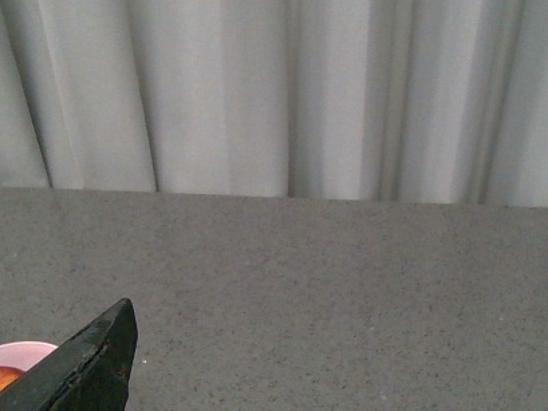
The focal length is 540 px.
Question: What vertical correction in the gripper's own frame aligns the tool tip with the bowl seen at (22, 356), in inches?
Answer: 9.7in down

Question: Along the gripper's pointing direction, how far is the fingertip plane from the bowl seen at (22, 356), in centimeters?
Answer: ~21.4cm

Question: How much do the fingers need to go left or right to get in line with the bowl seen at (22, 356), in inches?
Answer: 8.8in to the left

